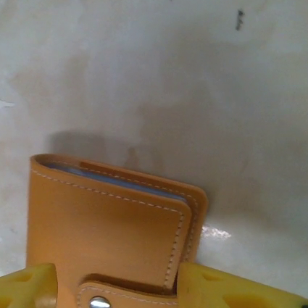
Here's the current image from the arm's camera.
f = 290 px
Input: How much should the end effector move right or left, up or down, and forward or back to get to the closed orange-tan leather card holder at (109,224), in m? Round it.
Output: 0.00 meters to the left, 0.00 meters up, 0.02 meters forward
